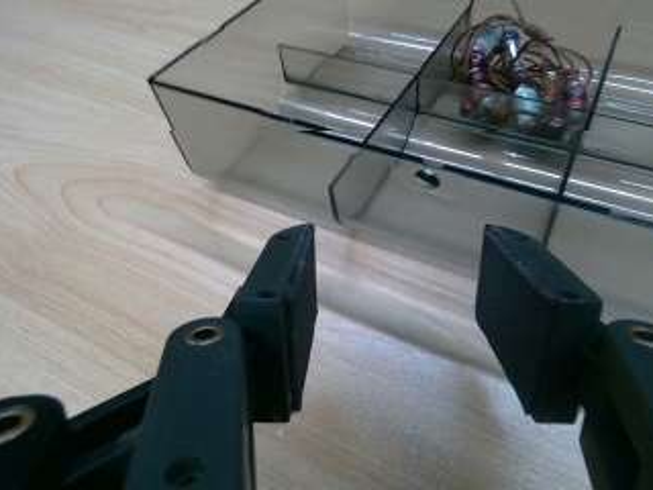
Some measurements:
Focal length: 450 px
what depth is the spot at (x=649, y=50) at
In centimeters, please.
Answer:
Looks like 19.0 centimeters.
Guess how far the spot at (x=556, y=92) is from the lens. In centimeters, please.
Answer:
It's roughly 16.0 centimeters from the lens.
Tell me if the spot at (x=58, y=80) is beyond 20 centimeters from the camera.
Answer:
yes
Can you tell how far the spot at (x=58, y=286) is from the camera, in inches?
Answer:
Maybe 6.1 inches.
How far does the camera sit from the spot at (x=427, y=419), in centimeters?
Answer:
That's 10.9 centimeters.
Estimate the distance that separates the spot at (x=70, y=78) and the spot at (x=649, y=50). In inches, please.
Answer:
About 11.4 inches, straight-line.
